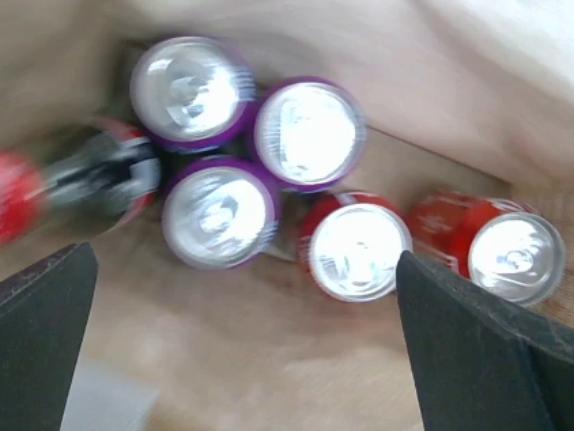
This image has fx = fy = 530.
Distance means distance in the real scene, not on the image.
pixel (144, 219) → pixel (486, 157) length ... 0.23 m
pixel (144, 219) depth value ... 0.32 m
depth of pixel (486, 157) ... 0.36 m
nearest to cam (pixel (551, 343)|pixel (55, 61)) ... pixel (551, 343)
depth at pixel (248, 324) ... 0.29 m
estimated 3D distance, pixel (55, 61) to pixel (248, 324) ... 0.16 m
